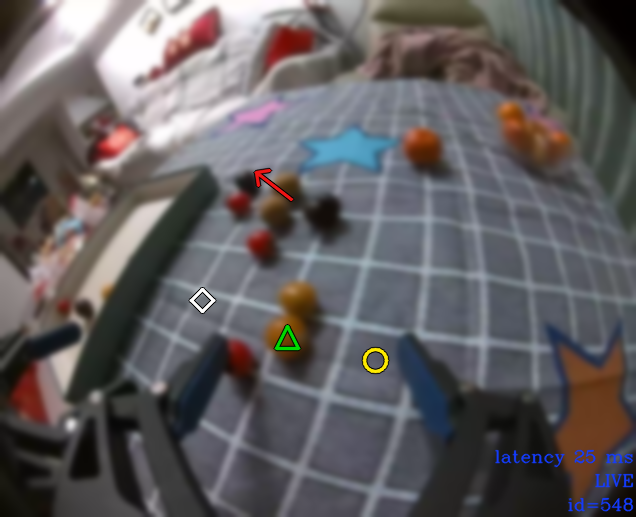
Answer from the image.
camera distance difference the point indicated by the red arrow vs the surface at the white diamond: 3.5 inches
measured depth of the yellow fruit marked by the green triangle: 4.7 inches
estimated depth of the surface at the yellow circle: 4.7 inches
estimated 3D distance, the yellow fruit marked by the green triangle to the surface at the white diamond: 3.4 inches
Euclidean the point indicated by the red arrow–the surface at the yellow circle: 9.2 inches
